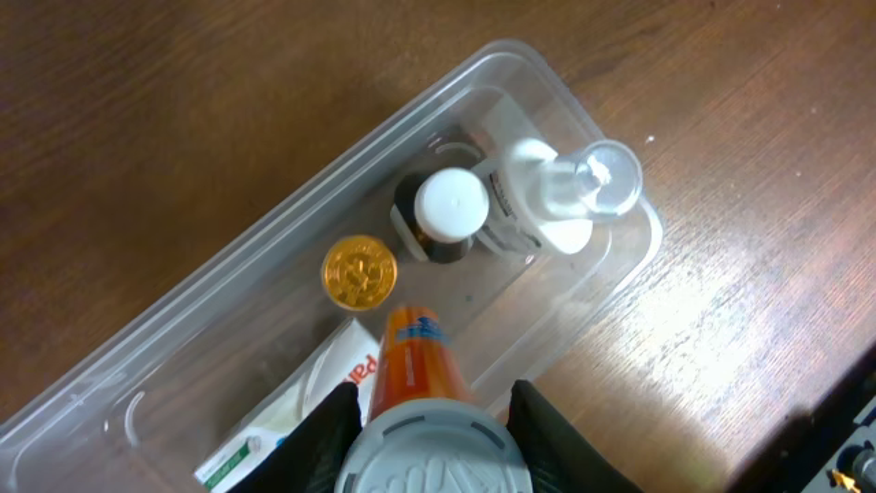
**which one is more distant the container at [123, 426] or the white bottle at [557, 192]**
The container is the more distant one.

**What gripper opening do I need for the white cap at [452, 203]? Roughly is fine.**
Maybe 30 millimeters.

